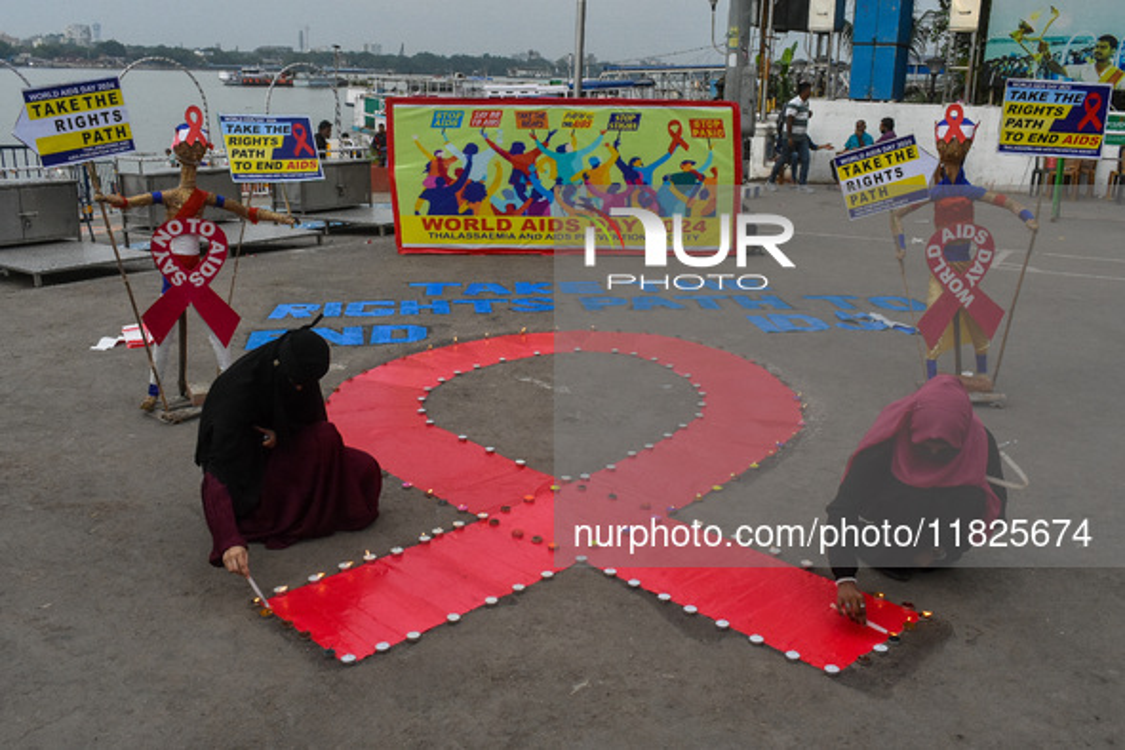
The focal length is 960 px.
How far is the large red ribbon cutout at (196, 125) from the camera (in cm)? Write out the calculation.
Opposite edges: (191, 105), (191, 145)
Real size ≈ 32.2 cm
Size in pixels = 145 − 105 = 40 px
Depth = focal length × real size / size in pixels = 960 × 32.2 / 40 = 772.8 cm
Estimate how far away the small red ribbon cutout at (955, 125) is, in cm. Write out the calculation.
Opposite edges: (960, 104), (959, 142)
Real size ≈ 30.5 cm
Size in pixels = √((960 − 959)² + (142 − 104)²) = 38 px
Depth = focal length × real size / size in pixels = 960 × 30.5 / 38 = 770.5 cm
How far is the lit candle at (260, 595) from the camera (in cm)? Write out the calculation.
Opposite edges: (247, 576), (270, 610)
Real size ≈ 20.0 cm
Size in pixels = √((270 − 247)² + (610 − 576)²) = 41 px
Depth = focal length × real size / size in pixels = 960 × 20.0 / 41 = 468.3 cm
